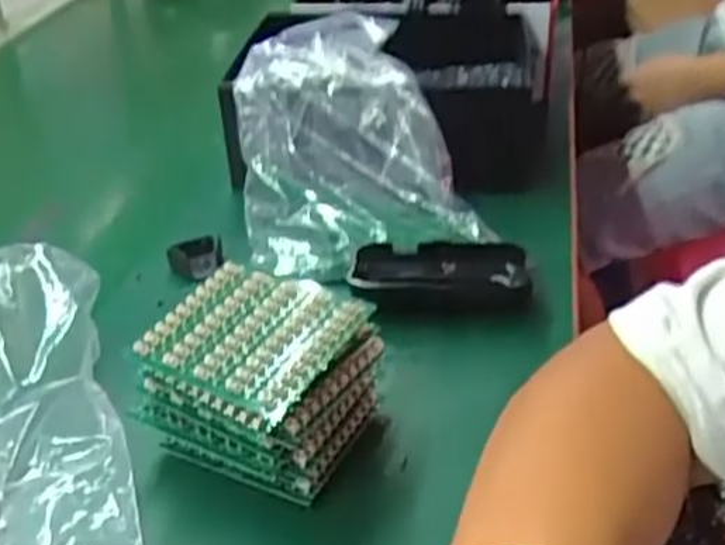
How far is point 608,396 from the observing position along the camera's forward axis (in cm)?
33.5

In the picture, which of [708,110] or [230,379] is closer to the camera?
[230,379]

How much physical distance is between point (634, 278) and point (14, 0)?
5.591 ft

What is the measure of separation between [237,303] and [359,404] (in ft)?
0.26

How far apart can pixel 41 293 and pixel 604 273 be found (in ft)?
2.75

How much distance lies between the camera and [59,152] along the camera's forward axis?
1062 millimetres

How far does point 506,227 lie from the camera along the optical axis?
675 millimetres

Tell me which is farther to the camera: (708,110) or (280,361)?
(708,110)

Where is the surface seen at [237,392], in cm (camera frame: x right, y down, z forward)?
(-5.4, 5.2, 37.4)

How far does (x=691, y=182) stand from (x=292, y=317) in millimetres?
834

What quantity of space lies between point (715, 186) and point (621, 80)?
245 millimetres

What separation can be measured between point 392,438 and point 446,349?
3.26 inches

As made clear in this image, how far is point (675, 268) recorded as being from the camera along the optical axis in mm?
1164

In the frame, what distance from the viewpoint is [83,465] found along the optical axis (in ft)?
1.40

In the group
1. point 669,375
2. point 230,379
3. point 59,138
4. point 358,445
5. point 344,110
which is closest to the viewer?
point 669,375

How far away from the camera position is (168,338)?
0.41m

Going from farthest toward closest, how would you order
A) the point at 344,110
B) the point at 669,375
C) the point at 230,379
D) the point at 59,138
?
the point at 59,138, the point at 344,110, the point at 230,379, the point at 669,375

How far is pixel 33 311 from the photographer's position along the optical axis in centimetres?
45.6

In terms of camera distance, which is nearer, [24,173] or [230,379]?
[230,379]

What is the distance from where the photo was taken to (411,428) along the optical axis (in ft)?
1.48

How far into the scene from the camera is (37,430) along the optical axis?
429 mm

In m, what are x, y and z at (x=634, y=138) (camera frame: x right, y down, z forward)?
(0.350, -0.172, 1.114)

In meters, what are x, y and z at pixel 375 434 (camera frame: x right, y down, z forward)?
(0.006, 0.083, 0.442)
